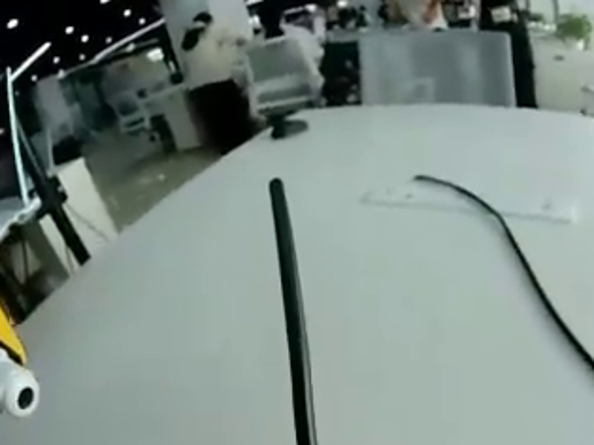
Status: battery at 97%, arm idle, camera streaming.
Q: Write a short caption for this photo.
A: Tabletop in a busy office, wrist-camera view
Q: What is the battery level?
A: 97%
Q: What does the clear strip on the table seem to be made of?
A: It seems to be made of transparent plastic.
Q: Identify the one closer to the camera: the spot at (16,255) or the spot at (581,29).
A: The spot at (16,255).
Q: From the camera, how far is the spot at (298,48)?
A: 2.58 m.
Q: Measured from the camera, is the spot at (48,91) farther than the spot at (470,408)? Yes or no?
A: Yes.
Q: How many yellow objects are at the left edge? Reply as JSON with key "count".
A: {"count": 1}
